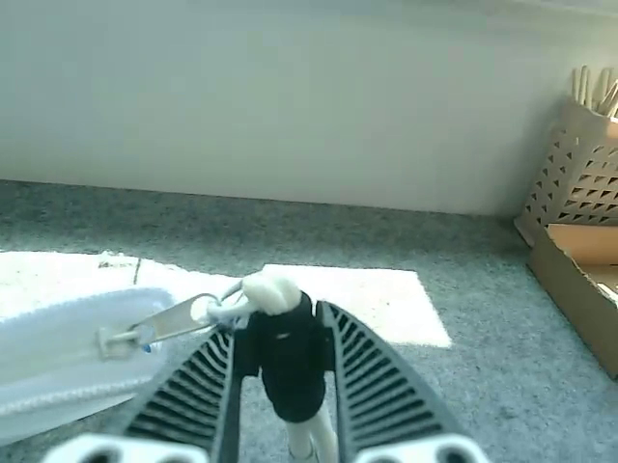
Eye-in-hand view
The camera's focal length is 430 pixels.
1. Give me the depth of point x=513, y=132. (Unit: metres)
0.506 metres
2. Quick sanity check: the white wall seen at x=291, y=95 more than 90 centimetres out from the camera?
nope
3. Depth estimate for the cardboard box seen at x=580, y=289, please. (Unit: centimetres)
39.6 centimetres
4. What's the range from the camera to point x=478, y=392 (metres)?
0.328 metres
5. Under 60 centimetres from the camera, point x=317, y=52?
yep
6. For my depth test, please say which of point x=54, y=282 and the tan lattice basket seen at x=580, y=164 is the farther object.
the tan lattice basket seen at x=580, y=164
